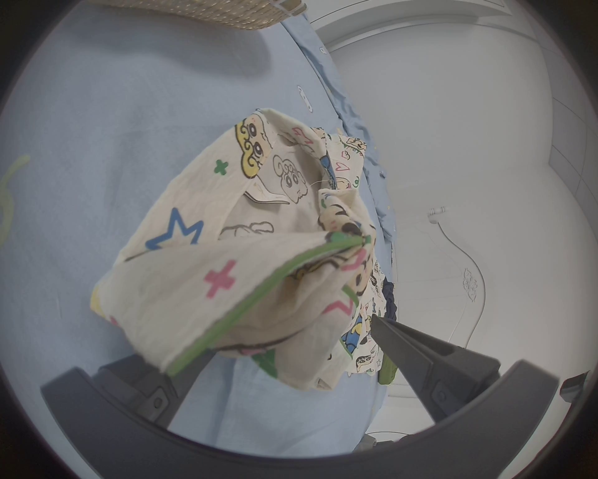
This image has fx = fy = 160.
Of the two, pixel column 391, row 331 and pixel column 410, row 139, the one nearest the camera is pixel column 391, row 331.
In camera coordinates, pixel column 225, row 100 has a depth of 87 millimetres.
From the viewpoint of this photo, pixel column 427, row 170 is 1364 millimetres away.
Of pixel column 156, row 223 and pixel column 407, row 126, the one in front from the camera's view is pixel column 156, row 223.
